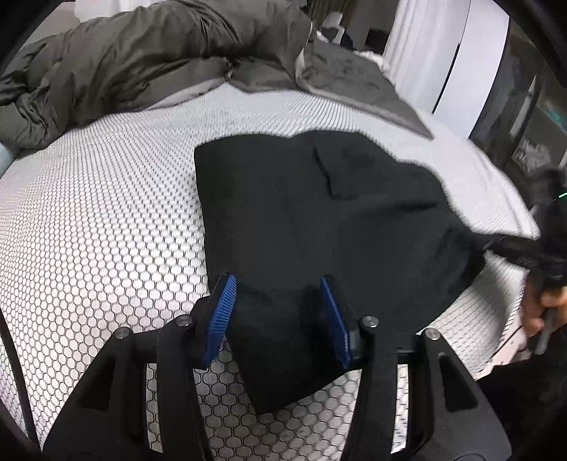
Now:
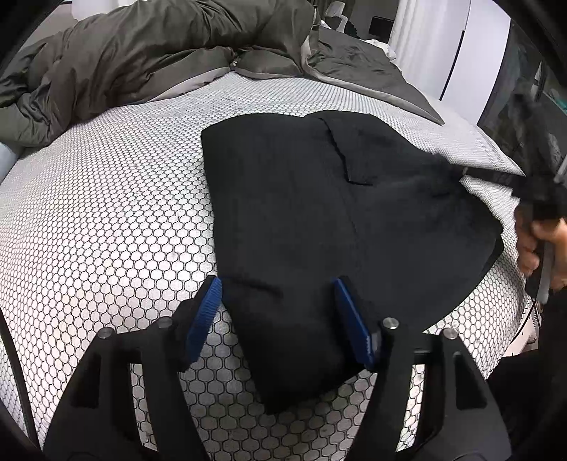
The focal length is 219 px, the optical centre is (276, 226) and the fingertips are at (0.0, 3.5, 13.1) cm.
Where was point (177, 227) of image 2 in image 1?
[168, 240]
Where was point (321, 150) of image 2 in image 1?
[307, 168]
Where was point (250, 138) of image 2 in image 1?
[241, 155]
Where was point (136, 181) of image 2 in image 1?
[131, 193]
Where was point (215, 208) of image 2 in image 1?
[206, 222]
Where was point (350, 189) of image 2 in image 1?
[333, 204]
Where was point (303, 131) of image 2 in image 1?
[291, 150]
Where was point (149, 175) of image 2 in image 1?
[143, 187]
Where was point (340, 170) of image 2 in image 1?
[324, 187]
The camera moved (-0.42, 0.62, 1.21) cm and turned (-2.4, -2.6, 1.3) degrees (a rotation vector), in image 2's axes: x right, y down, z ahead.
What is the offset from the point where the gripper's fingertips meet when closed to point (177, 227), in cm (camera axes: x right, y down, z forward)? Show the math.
Same point in image 1: (168, 240)
Lens distortion: small
With the camera's turn undone = (168, 240) rotated by (2.4, 2.6, -1.3) degrees = (181, 233)
Shift in y = 233 - 227 = 6 px, too small to triangulate
Estimated depth: about 15.1 cm
Right of the camera: about -7.4 cm
Down from the camera: about 0.1 cm
Offset = (right, down, depth) - fingertips = (-7.4, 0.1, 15.1) - (0.0, 3.5, 13.1) = (-7.4, -3.4, 2.0) cm
Between the fingers? no
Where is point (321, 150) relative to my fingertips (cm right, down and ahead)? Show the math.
Same point in image 1: (307, 168)
Lens distortion: small
With the camera's turn undone = (307, 168) rotated by (2.4, 2.6, -1.3) degrees = (316, 157)
Shift in y = 157 - 150 = 7 px, too small to triangulate
Estimated depth: about 19.0 cm
Right of the camera: about 4.2 cm
Down from the camera: about -7.0 cm
Offset = (right, down, depth) - fingertips = (4.2, -7.0, 19.0) - (0.0, 3.5, 13.1) = (4.2, -10.5, 5.9) cm
Between the fingers? no
